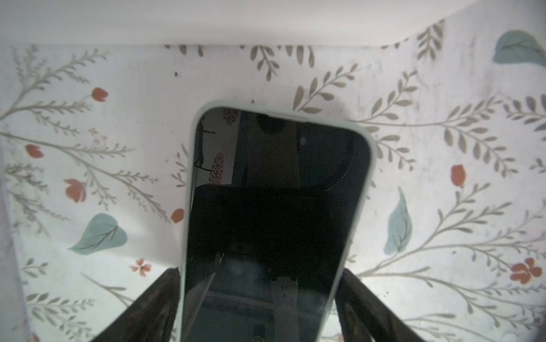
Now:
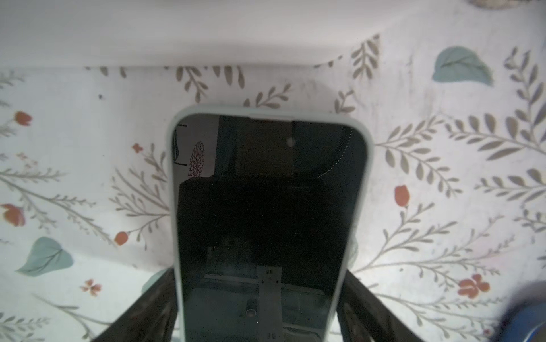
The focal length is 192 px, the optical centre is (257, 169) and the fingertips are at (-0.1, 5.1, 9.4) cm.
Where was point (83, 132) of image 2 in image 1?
[155, 108]
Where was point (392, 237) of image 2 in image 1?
[446, 218]
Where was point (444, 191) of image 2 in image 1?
[500, 171]
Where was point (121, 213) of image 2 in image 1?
[180, 189]
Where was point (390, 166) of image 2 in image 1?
[448, 145]
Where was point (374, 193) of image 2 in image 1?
[431, 172]
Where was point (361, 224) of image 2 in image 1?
[416, 204]
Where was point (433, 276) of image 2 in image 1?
[486, 260]
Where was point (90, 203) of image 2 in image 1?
[152, 179]
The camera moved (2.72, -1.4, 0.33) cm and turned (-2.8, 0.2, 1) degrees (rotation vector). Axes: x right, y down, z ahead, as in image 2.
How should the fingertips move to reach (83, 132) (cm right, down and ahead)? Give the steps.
Same point in image 1: (155, 108)
Lens distortion: small
With the camera's turn undone = (155, 108) rotated by (2.8, -0.2, -1) degrees = (151, 99)
Parallax in x = 151 - 83 = 68 px
Pixels from centre = 151 - 257 = -106 px
Depth = (focal length * move right - pixels from centre * move ahead) / parallax = (192 * 2.72 - (-106) * 0.33) / 68 = (522.24 - (-34.98)) / 68 = 557.22 / 68 = 8.2 cm
Right of the camera = (x - centre x) * depth / focal length = (83 - 257) * 8.2 / 192 = -7.4 cm
Down from the camera = (y - centre y) * depth / focal length = (132 - 169) * 8.2 / 192 = -1.6 cm
From the fingertips = (right, down, depth) - fingertips = (-7.4, -1.6, 8.2) - (-0.1, 5.1, 9.4) = (-7.3, -6.7, -1.2) cm
Would the fingertips close on that exact spot? no
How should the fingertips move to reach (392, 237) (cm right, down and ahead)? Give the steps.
Same point in image 1: (446, 218)
Lens distortion: small
With the camera's turn undone = (446, 218) rotated by (2.8, -0.2, -1) degrees = (443, 205)
Parallax in x = 443 - 392 = 51 px
Pixels from centre = 443 - 257 = 186 px
Depth = (focal length * move right - pixels from centre * move ahead) / parallax = (192 * 2.72 - 186 * 0.33) / 51 = (522.24 - 61.38) / 51 = 460.86 / 51 = 9.0 cm
Right of the camera: about 6.4 cm
Down from the camera: about 3.0 cm
From the fingertips = (right, down, depth) - fingertips = (6.4, 3.0, 9.0) - (-0.1, 5.1, 9.4) = (6.5, -2.1, -0.4) cm
Would the fingertips close on that exact spot? no
